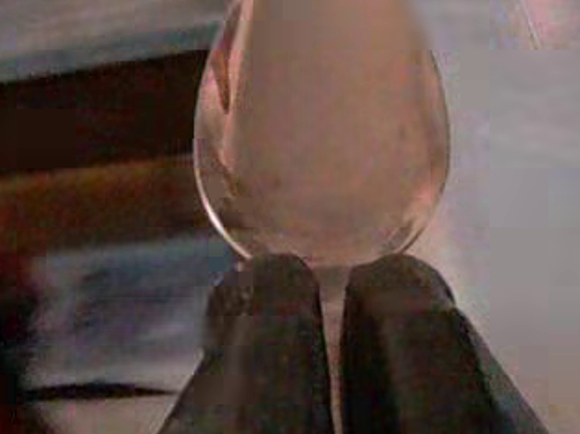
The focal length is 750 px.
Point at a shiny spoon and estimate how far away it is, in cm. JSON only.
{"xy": [322, 100], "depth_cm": 12.9}
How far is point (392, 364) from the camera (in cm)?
7.0
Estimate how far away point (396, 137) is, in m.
0.126
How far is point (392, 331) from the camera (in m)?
0.074
